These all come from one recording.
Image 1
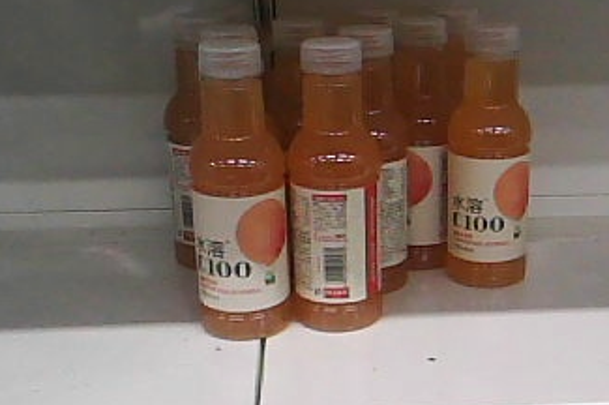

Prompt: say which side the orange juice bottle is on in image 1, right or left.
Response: right

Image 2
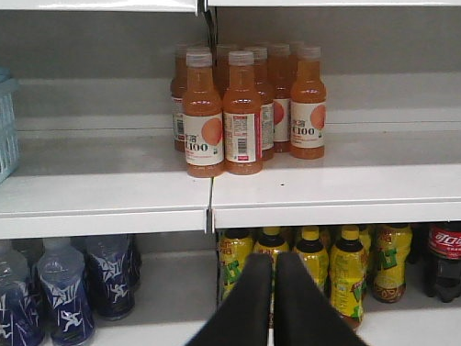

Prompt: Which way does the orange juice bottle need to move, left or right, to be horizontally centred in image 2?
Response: left

